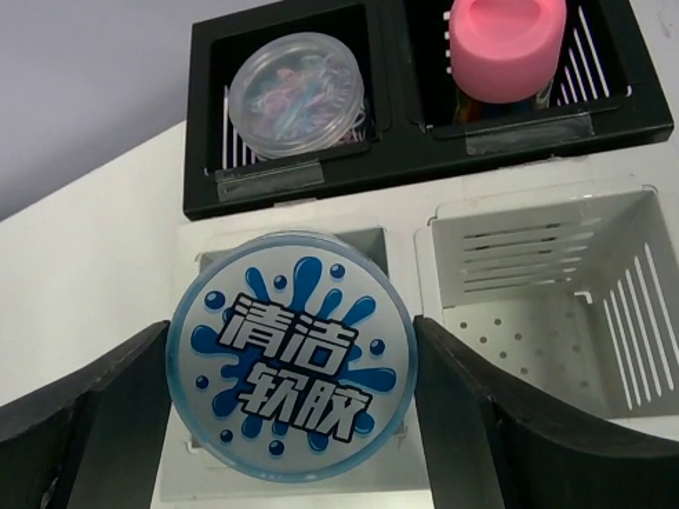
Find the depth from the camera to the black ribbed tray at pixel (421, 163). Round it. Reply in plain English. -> Estimated at 21cm.
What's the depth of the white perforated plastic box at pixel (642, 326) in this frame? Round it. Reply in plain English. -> Approximately 21cm.
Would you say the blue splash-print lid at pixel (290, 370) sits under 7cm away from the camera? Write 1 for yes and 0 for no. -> 0
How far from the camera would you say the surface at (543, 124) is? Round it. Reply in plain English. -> 21cm or so.
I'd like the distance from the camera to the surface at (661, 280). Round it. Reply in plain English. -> 19cm, roughly.
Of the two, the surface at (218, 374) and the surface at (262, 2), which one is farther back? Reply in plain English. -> That's the surface at (262, 2).
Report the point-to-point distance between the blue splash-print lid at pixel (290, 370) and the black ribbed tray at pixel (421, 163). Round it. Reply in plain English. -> Best guess: 11cm.
